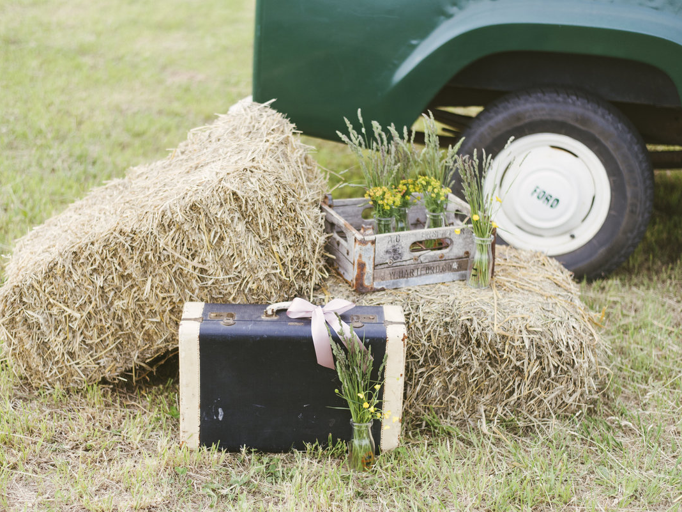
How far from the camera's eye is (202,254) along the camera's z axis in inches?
106

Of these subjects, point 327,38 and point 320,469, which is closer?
point 320,469

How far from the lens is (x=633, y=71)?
3.46 m

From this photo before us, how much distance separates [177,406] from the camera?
284cm

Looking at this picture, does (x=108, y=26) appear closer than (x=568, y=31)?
No

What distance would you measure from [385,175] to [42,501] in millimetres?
1842

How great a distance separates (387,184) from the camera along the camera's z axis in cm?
306

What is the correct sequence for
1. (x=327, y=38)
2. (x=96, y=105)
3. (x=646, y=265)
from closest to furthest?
(x=327, y=38) → (x=646, y=265) → (x=96, y=105)

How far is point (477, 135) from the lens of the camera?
3.59 metres

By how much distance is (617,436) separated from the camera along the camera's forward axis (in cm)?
276

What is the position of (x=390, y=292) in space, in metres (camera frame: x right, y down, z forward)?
(0.21, 0.15, 2.86)

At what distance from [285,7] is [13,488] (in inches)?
96.4

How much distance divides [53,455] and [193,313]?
29.3 inches

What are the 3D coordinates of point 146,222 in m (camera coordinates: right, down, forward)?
(-0.75, -0.13, 2.64)

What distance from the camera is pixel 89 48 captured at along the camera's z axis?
24.0 ft

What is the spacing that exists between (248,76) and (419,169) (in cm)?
459

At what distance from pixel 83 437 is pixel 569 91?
9.29ft

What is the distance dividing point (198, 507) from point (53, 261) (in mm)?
1108

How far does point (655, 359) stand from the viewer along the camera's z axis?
322cm

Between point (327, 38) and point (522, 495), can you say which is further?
point (327, 38)

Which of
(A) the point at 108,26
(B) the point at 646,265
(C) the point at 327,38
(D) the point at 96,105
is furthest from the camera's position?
(A) the point at 108,26

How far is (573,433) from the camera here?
273 centimetres

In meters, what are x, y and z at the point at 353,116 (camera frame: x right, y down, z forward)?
(0.07, -0.73, 3.55)
